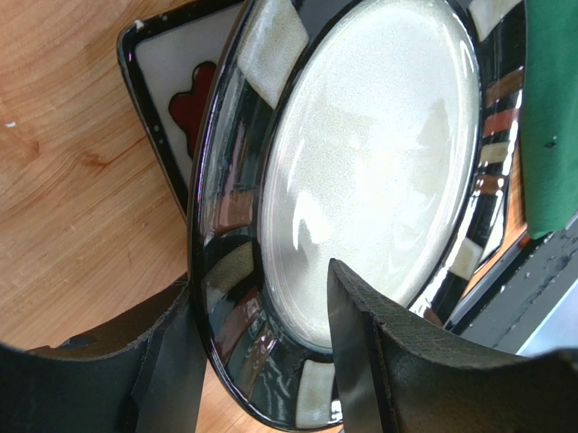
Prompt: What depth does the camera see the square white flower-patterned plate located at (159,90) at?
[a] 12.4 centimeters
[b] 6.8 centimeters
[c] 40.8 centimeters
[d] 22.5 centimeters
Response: [a]

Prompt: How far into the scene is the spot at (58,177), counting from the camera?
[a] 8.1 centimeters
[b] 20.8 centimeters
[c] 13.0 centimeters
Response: [c]

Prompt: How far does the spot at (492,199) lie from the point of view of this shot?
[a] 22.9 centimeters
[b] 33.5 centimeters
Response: [a]

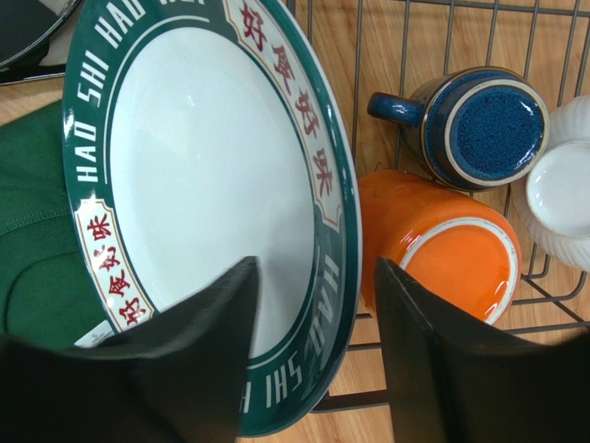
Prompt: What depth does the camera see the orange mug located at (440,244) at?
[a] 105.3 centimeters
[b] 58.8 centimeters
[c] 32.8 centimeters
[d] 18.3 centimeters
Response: [d]

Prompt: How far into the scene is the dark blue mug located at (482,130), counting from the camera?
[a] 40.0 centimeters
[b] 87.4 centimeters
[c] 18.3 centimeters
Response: [c]

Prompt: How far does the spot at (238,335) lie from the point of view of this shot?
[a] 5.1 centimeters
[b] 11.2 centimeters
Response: [b]

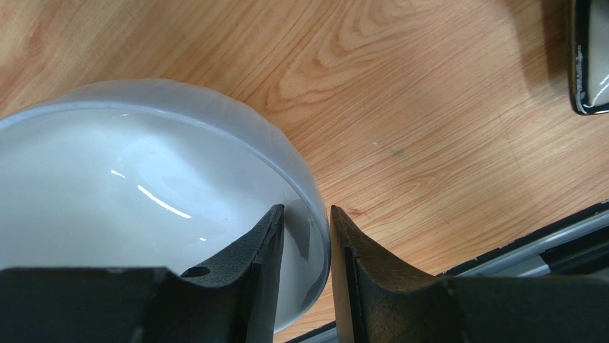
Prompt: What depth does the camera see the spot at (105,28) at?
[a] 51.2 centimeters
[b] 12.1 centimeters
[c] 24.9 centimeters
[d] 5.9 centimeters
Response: [b]

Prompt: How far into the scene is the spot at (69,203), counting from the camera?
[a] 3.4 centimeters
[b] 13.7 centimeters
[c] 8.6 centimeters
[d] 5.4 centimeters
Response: [b]

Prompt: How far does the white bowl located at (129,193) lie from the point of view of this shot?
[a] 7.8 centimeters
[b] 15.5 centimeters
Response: [b]

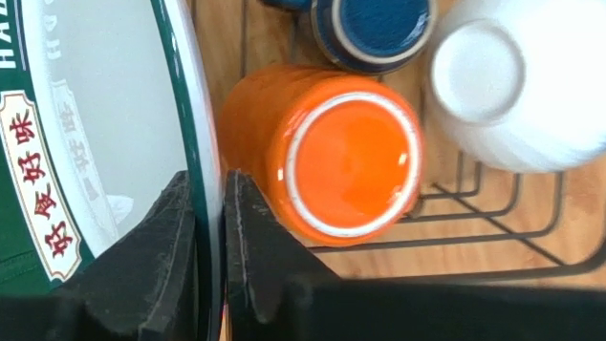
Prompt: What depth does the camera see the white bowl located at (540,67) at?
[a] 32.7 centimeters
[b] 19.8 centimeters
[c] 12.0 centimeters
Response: [a]

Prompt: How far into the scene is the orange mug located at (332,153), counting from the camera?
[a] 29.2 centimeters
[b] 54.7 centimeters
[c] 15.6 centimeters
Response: [a]

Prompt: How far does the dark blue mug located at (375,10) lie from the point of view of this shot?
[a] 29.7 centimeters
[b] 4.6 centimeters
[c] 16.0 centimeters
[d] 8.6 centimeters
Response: [a]

